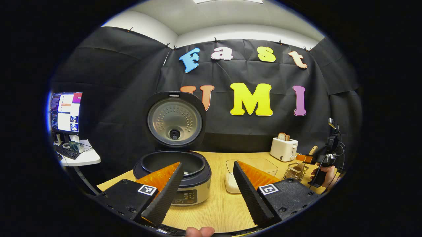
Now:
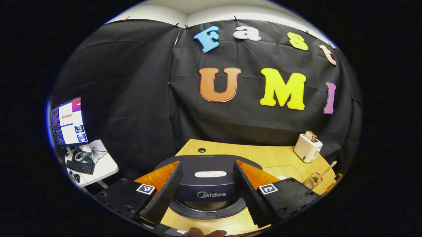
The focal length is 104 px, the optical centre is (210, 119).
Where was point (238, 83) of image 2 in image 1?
[211, 97]
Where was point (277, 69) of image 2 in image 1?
[244, 83]
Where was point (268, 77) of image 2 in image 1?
[236, 90]
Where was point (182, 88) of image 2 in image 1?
hidden
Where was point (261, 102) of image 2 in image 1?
[231, 112]
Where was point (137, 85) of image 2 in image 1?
[128, 95]
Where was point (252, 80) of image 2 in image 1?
[223, 95]
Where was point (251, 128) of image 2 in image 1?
[224, 136]
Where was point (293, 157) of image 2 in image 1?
[271, 160]
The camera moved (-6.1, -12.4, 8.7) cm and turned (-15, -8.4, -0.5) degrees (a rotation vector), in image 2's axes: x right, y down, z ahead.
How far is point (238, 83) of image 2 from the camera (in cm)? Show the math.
Same point in image 1: (211, 97)
Lens distortion: too large to triangulate
Estimated depth: about 63.8 cm
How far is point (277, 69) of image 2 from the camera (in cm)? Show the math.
Same point in image 1: (244, 83)
Lens distortion: too large to triangulate
Estimated depth: about 49.4 cm
